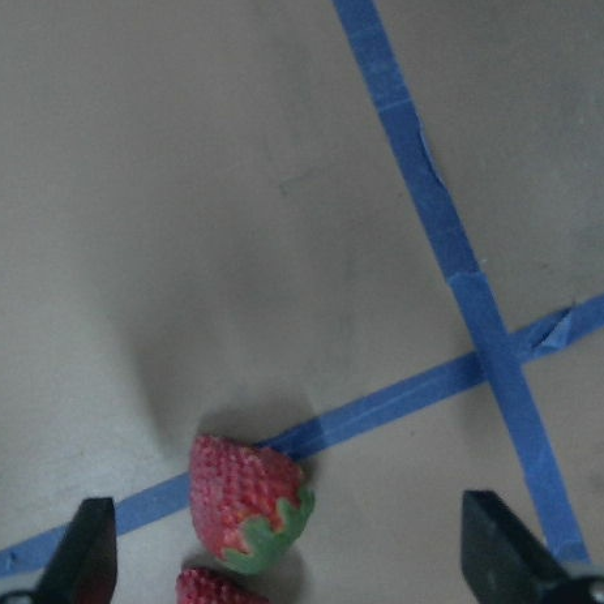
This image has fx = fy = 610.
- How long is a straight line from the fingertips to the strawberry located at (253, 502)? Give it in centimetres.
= 1.7
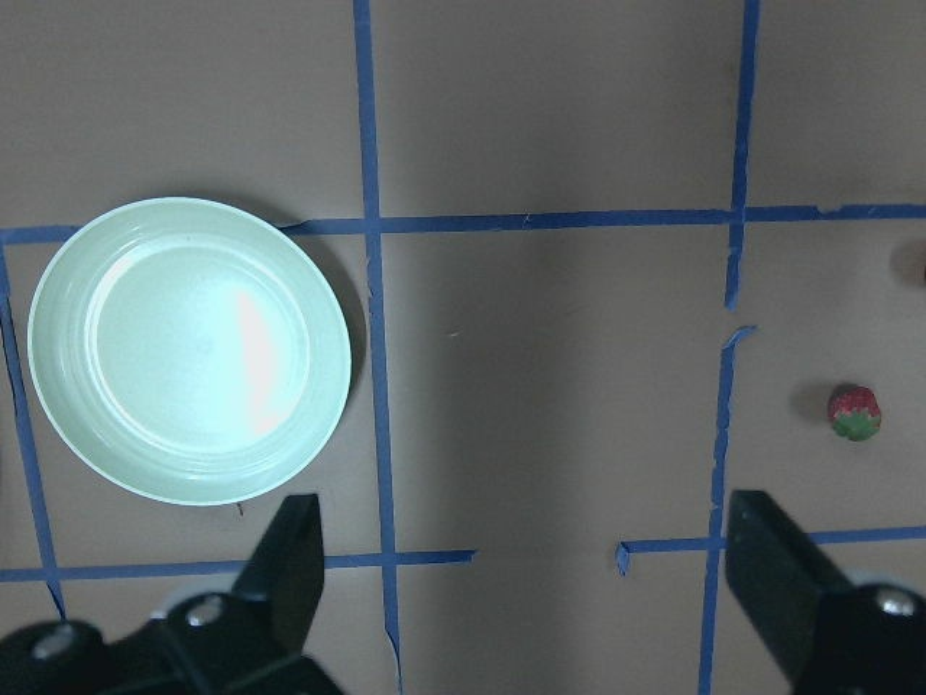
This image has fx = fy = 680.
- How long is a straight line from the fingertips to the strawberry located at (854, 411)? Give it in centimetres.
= 38.0
